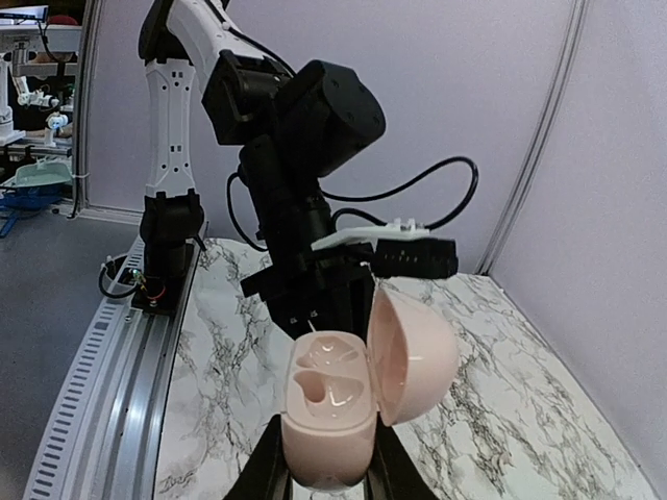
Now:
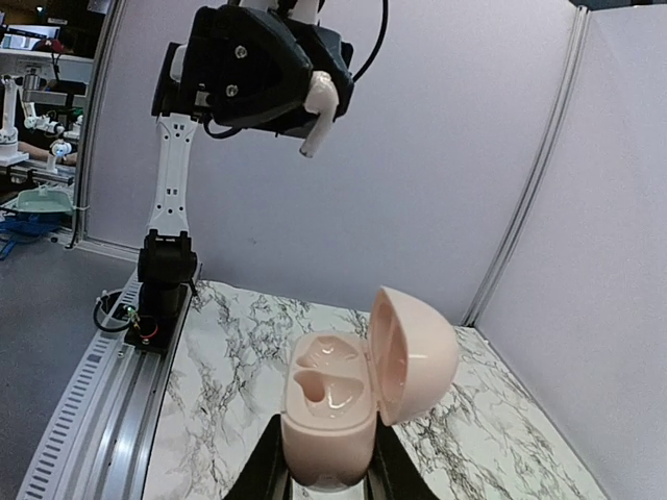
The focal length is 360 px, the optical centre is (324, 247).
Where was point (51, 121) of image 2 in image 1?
[45, 95]
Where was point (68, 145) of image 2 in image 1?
[64, 117]
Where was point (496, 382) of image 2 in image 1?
[514, 331]
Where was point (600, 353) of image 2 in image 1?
[618, 301]
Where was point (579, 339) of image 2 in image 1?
[597, 286]
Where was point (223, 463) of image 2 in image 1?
[239, 424]
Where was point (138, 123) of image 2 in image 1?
[132, 84]
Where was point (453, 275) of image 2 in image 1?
[466, 222]
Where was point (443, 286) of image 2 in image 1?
[456, 234]
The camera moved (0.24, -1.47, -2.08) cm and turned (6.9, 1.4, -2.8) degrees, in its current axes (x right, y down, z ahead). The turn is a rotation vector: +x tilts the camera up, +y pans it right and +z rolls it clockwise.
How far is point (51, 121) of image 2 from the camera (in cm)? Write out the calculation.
Match in image 1: (45, 95)
Lens distortion: too large to triangulate
Depth: about 89.1 cm
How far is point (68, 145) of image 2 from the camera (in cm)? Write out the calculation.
Match in image 1: (64, 117)
Lens distortion: too large to triangulate
Depth: about 92.2 cm
